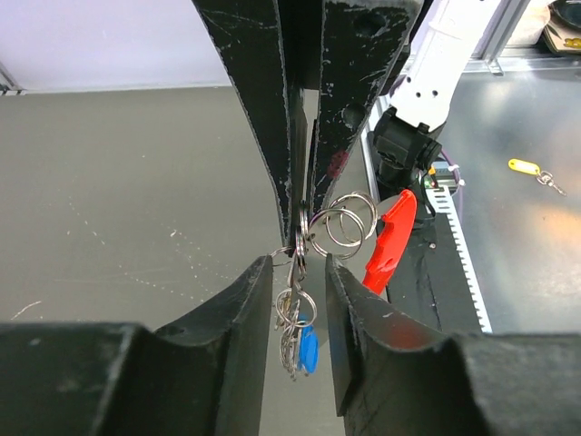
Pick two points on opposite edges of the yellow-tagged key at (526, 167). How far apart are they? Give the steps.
Real size ≈ 5.2 cm
Edge pixels: (508, 163), (540, 171)
Apparent size = √((540 − 508)² + (171 − 163)²) = 33 px
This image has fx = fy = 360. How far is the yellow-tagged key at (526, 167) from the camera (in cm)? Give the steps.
Distance from the camera = focal length × real size / apparent size = 360 × 5.2 / 33 = 56.7 cm
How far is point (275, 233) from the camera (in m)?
0.544
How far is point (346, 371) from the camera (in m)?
0.079
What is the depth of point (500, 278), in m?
0.503
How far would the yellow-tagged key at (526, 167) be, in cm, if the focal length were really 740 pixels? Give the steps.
Distance from the camera = focal length × real size / apparent size = 740 × 5.2 / 33 = 116.6 cm
